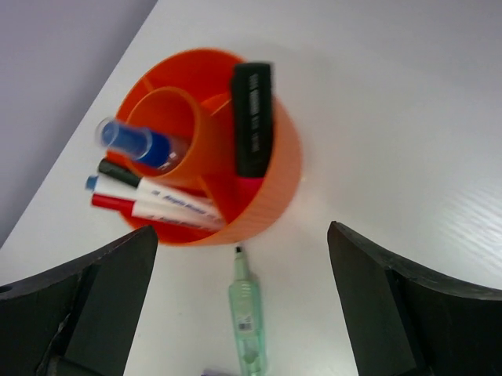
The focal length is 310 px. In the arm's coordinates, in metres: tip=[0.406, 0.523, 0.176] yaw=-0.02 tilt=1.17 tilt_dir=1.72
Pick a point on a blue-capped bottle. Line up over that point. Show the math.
Blue-capped bottle: pixel (154, 149)
Where the gripper would land: (307, 248)
Error right in the picture ≈ -0.059 m
Error up in the picture ≈ 0.053 m
Picture right, in the arm's axes = (cos(yaw), sin(yaw)) = (cos(-0.02), sin(-0.02)) = (1.000, -0.020)
Picture up, in the arm's axes = (-sin(yaw), cos(yaw)) = (0.020, 1.000)
Move = error right × picture right + error up × picture up = -0.059 × (1.000, -0.020) + 0.053 × (0.020, 1.000) = (-0.058, 0.054) m
Goal = tip + move = (0.406, 0.523) + (-0.058, 0.054) = (0.348, 0.577) m
Distance to move = √((-0.058)² + 0.054²) = 0.079 m
Lined up before moving (within 0.02 m)? 0.079 ≥ 0.02, so no
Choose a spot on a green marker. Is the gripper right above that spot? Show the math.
Green marker: pixel (243, 291)
Where the gripper would land: (307, 248)
Error right in the picture ≈ -0.057 m
Error up in the picture ≈ -0.035 m
Picture right, in the arm's axes = (cos(yaw), sin(yaw)) = (cos(-0.02), sin(-0.02)) = (1.000, -0.020)
Picture up, in the arm's axes = (-sin(yaw), cos(yaw)) = (0.020, 1.000)
Move = error right × picture right + error up × picture up = -0.057 × (1.000, -0.020) + (-0.035) × (0.020, 1.000) = (-0.058, -0.034) m
Goal = tip + move = (0.406, 0.523) + (-0.058, -0.034) = (0.348, 0.489) m
Distance to move = √((-0.058)² + (-0.034)²) = 0.067 m
Lined up (within 0.02 m)? 0.067 ≥ 0.02, so no
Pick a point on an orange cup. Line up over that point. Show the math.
Orange cup: pixel (189, 84)
Where the gripper would land: (307, 248)
Error right in the picture ≈ -0.076 m
Error up in the picture ≈ 0.138 m
Picture right, in the arm's axes = (cos(yaw), sin(yaw)) = (cos(-0.02), sin(-0.02)) = (1.000, -0.020)
Picture up, in the arm's axes = (-sin(yaw), cos(yaw)) = (0.020, 1.000)
Move = error right × picture right + error up × picture up = -0.076 × (1.000, -0.020) + 0.138 × (0.020, 1.000) = (-0.073, 0.140) m
Goal = tip + move = (0.406, 0.523) + (-0.073, 0.140) = (0.333, 0.663) m
Distance to move = √((-0.073)² + 0.140²) = 0.158 m
Lined up before moving (within 0.02 m)? 0.158 ≥ 0.02, so no
